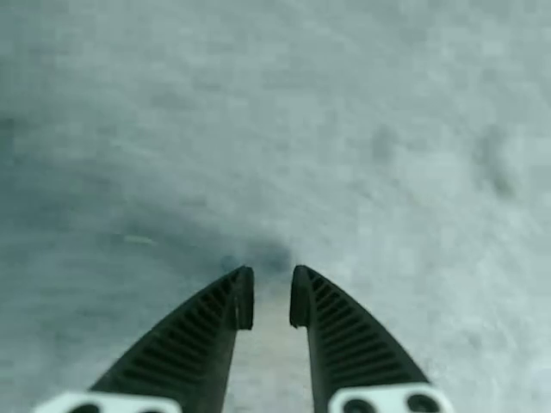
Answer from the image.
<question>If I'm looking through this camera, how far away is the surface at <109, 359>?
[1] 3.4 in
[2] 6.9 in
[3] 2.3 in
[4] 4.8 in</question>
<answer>[4] 4.8 in</answer>
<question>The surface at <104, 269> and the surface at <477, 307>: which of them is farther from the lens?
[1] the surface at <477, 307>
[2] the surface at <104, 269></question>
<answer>[1] the surface at <477, 307></answer>
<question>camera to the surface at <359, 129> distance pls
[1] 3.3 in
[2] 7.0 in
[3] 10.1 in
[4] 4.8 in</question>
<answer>[4] 4.8 in</answer>
